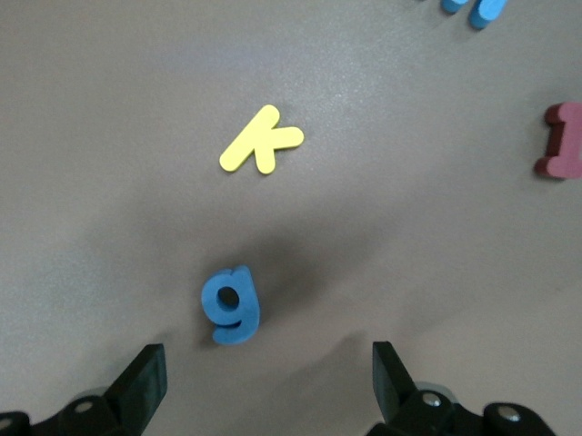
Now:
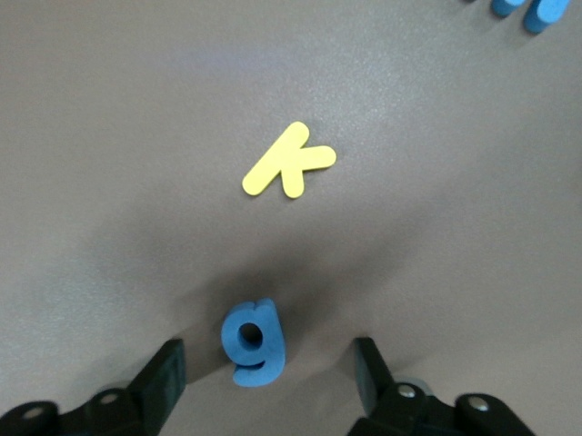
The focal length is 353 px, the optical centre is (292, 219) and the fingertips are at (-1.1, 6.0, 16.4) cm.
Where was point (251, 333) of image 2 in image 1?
[228, 296]
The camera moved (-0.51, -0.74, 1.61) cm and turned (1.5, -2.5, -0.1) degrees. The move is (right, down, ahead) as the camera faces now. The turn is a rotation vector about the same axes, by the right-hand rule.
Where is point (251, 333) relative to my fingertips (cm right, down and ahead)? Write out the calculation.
Same point in image 1: (228, 296)
Lens distortion: small
Corrected for the turn = (228, 296) rotated by (-1.5, 2.5, 0.1) degrees = (243, 305)
Disparity in y = 305 - 333 = -28 px
Pixels from centre = 305 - 219 = 86 px
Depth = (focal length * move down - pixels from centre * move ahead) / disparity = (353 * (-0.74) - 86 * 1.61) / (-28) = (-261.22 - 138.46) / (-28) = -399.68 / (-28) = 14.3 cm
Right of the camera = (x - centre x) * depth / focal length = (251 - 292) * 14.3 / 353 = -1.7 cm
Down from the camera = (y - centre y) * depth / focal length = (333 - 219) * 14.3 / 353 = 4.6 cm
From the fingertips = (right, down, depth) - fingertips = (-1.7, 4.6, 14.3) - (-1.1, 6.0, 16.4) = (-0.6, -1.4, -2.1) cm
Is that point where the fingertips would close? maybe
